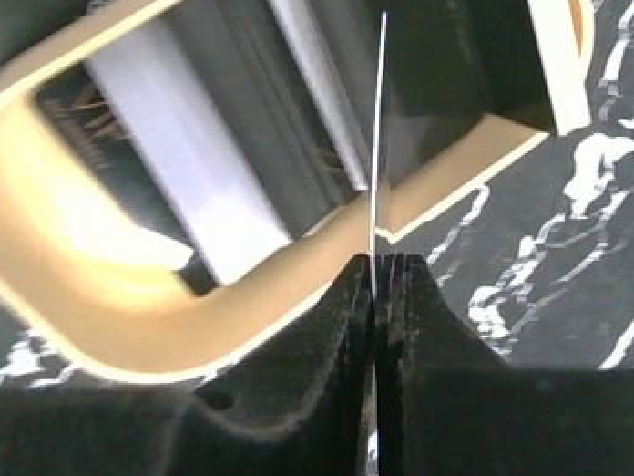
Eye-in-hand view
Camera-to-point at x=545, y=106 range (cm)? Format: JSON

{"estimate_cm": 21.1}

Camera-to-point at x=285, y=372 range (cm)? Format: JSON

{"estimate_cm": 8.6}

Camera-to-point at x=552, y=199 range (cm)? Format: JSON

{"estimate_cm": 30.2}

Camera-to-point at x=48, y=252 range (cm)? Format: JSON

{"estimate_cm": 22.4}

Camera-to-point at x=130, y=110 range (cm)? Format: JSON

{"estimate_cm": 20.7}

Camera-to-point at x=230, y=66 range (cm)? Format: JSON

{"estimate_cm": 20.8}

